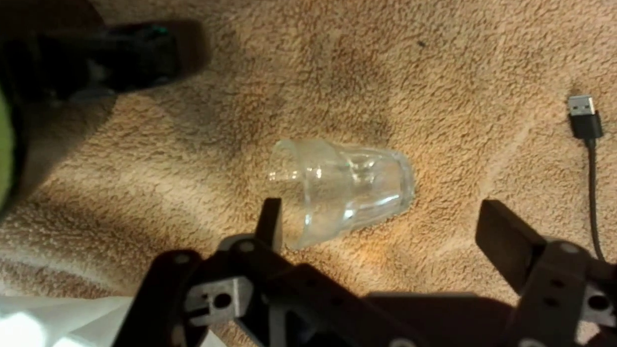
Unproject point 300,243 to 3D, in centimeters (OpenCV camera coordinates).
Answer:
(-0.4, 3.9, 20.6)

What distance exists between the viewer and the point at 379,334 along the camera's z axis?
0.236 ft

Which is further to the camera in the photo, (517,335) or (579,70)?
(579,70)

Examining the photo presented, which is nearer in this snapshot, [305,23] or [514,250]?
[514,250]

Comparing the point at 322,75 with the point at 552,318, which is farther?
the point at 322,75

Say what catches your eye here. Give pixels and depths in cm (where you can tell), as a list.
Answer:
- clear glass cup (354, 187)
- ball (5, 141): 6.9 cm
- USB cable (591, 187)

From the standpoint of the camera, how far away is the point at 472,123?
207 millimetres

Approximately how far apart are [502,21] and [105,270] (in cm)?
24.0

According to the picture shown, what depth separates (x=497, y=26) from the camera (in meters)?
0.194

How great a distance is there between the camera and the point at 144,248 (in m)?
0.181

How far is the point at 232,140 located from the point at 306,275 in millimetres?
100

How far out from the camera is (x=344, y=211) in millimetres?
206

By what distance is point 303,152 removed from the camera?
0.621 ft

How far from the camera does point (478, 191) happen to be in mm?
225

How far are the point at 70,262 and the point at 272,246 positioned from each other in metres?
0.112

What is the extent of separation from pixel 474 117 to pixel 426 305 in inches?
5.75

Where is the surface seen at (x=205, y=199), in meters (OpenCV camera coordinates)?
(-0.052, 0.013, 0.183)

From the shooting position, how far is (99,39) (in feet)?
0.295
